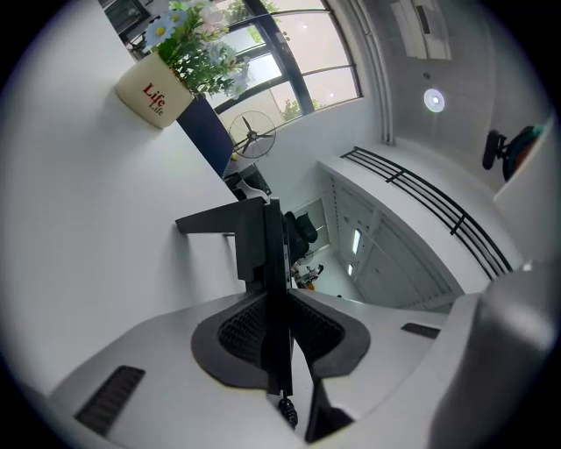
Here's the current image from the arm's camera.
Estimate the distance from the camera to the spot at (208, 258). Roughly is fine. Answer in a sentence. The spot at (208, 258) appears at a camera distance of 15 cm.
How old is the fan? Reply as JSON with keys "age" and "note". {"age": null, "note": "can't tell from the photo"}
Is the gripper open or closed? Open.
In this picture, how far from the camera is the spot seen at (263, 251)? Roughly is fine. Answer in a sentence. The z-distance from the camera to the spot seen at (263, 251) is 10 cm.
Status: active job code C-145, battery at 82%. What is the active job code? The active job code is C-145.
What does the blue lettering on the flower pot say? The lettering is red, and says "Life".
